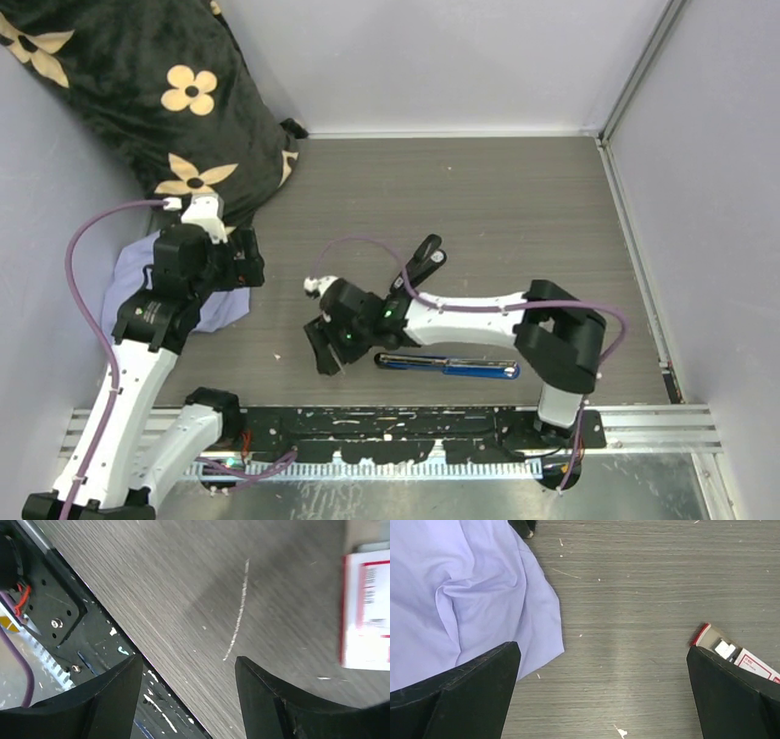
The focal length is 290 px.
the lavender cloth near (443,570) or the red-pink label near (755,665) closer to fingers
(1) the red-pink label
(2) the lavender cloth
(2)
